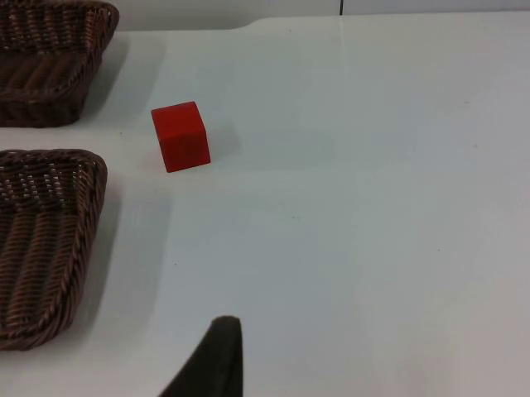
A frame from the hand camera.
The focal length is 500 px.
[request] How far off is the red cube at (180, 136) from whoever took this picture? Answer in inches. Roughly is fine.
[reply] 20
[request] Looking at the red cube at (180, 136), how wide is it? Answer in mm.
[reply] 48
